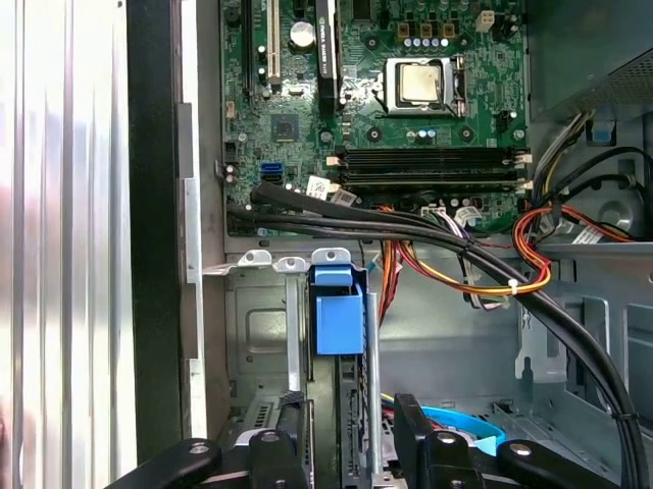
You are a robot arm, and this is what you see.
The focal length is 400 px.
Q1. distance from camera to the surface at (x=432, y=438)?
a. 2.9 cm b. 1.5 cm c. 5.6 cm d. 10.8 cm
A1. d

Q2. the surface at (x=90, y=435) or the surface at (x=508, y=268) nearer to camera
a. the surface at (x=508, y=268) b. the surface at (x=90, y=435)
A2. a

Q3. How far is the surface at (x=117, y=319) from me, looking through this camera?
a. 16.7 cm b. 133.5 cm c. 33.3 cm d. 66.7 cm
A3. c

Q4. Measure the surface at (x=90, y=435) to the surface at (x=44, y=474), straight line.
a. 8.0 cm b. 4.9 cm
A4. b

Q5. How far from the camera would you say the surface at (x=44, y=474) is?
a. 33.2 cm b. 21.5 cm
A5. a

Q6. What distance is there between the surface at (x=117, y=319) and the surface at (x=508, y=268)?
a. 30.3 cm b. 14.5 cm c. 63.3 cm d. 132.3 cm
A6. a

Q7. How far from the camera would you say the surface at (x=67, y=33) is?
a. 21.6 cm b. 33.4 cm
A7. b

